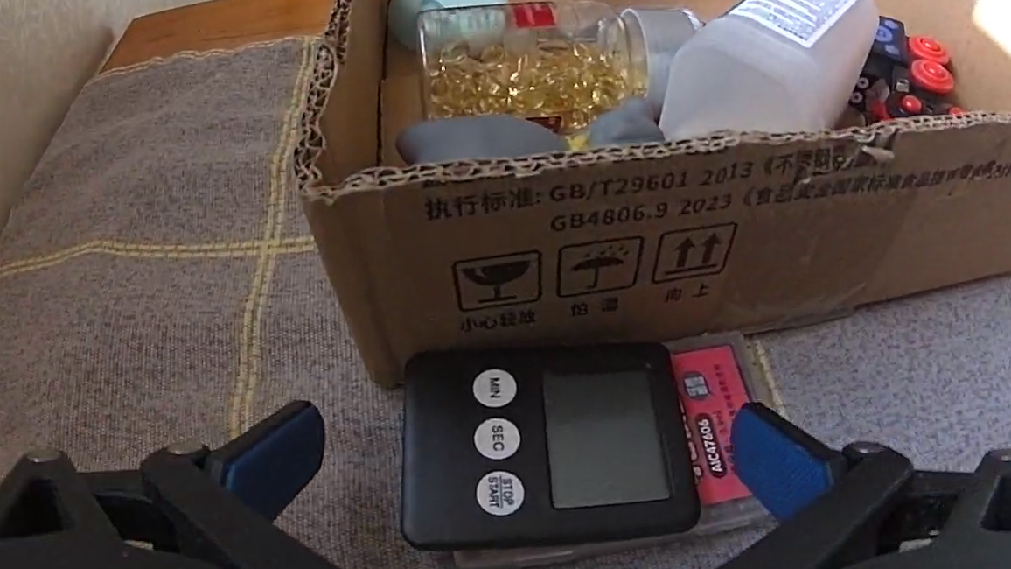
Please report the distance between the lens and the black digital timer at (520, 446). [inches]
6.0 inches.

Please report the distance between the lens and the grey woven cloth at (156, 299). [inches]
7.7 inches.

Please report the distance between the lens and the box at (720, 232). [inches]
6.1 inches.

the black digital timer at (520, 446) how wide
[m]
0.069 metres.

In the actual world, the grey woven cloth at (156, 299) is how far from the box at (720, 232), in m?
0.181 metres.

